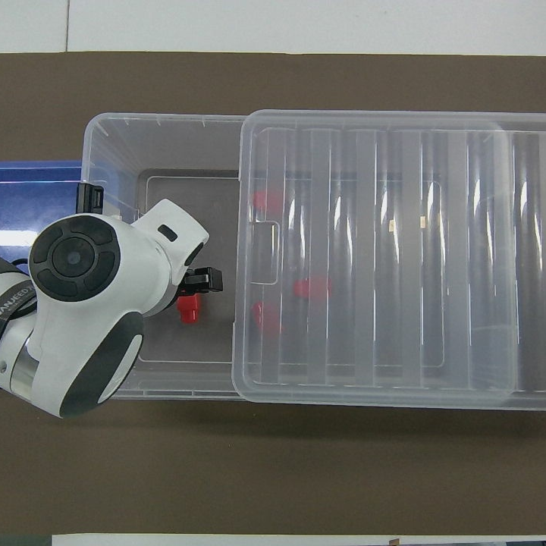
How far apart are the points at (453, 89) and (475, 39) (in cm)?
10.1
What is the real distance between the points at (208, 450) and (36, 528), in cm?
28.9
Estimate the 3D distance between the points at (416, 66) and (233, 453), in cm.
71.6
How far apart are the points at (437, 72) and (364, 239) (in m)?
0.398
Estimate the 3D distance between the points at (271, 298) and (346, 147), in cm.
22.8
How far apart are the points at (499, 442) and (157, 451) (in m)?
0.546
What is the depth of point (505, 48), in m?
0.905
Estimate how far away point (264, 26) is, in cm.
91.3
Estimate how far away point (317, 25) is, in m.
0.913
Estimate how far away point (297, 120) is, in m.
0.704
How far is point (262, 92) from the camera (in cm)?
89.2
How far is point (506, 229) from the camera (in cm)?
68.2
